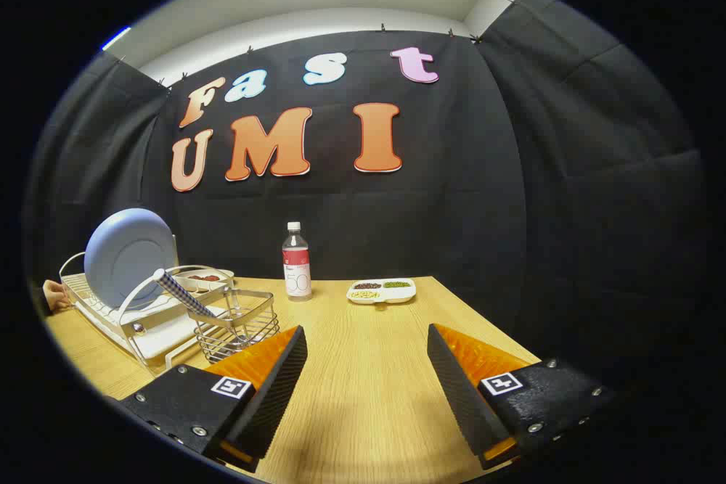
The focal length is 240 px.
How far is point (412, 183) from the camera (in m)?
0.737
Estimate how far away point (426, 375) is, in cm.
19.0
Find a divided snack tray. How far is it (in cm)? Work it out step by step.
Pixel: (381, 290)
Endpoints: (346, 293), (416, 290)
Apparent span = √((416 - 346)² + (293 - 290)²) = 70 px
Actual span ≈ 14.9 cm
Depth = focal length · actual span / apparent span = 240 · 14.9 / 70 = 51.1 cm
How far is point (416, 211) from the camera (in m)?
0.739
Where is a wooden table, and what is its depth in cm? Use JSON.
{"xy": [358, 396], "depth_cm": 16.3}
